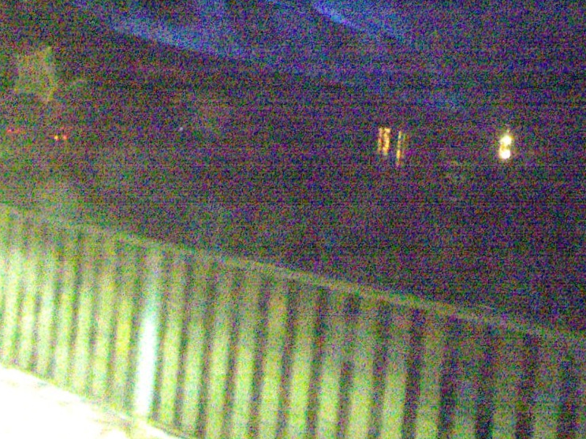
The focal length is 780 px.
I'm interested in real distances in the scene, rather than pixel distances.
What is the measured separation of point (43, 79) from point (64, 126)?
4.49ft

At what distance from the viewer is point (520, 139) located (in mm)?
22082

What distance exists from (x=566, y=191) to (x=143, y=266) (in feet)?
52.6

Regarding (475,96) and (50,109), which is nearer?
(50,109)

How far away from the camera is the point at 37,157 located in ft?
41.9

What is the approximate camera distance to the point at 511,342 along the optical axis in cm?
2464

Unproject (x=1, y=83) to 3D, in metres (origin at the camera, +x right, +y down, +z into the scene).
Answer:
(-3.61, -1.65, 9.88)

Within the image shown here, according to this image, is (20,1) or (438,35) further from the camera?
(438,35)

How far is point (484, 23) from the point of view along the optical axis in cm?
2247

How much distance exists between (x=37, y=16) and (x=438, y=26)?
495 inches

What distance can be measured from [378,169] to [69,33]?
303 inches

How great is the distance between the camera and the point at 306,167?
467 inches

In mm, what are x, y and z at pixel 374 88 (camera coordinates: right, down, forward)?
(1678, -2580, 15665)

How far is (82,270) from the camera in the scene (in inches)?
518

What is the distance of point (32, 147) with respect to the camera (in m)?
12.6

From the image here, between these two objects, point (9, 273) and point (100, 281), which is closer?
point (9, 273)

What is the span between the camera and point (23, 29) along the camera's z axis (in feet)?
29.7

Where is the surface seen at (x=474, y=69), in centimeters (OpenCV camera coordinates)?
(528, -419, 2207)

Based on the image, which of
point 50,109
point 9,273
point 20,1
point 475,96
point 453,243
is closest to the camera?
point 20,1

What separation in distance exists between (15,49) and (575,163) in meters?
19.4

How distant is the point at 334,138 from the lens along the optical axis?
1173 centimetres

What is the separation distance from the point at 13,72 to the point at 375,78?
761cm

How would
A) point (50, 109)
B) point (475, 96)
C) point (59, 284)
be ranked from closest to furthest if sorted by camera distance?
1. point (59, 284)
2. point (50, 109)
3. point (475, 96)
